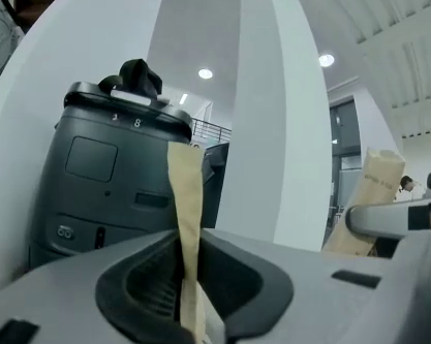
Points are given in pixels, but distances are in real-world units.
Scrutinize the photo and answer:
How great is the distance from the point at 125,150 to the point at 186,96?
660.0cm

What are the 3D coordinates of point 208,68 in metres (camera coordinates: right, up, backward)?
(-0.158, 3.624, -4.777)

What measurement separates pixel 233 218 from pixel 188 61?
18.632ft

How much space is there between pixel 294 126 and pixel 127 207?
0.511 m

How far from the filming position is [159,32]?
3231mm

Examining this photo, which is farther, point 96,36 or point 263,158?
point 96,36

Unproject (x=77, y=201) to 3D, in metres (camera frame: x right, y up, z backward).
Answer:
(-0.416, -0.104, -0.363)

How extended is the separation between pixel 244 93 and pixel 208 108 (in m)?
6.883

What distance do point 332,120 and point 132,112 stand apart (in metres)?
6.447

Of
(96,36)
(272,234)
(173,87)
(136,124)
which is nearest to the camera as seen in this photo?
(272,234)

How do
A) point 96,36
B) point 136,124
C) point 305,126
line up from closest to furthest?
point 305,126
point 136,124
point 96,36

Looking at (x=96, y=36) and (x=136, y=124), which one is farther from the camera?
(x=96, y=36)

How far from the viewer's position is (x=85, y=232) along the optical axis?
1.218ft

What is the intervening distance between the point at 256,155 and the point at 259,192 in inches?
3.67

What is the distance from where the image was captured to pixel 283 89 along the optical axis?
324 millimetres

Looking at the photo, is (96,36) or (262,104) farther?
(96,36)

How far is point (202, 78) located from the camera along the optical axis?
5.299 m

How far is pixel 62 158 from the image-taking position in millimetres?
343

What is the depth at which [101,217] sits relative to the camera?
15.71 inches

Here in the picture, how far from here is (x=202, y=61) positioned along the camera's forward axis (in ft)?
14.641

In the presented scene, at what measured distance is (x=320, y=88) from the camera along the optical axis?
0.393 m

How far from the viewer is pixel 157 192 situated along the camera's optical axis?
500mm

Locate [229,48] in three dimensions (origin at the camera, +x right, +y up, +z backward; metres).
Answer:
(0.563, 3.686, -3.906)
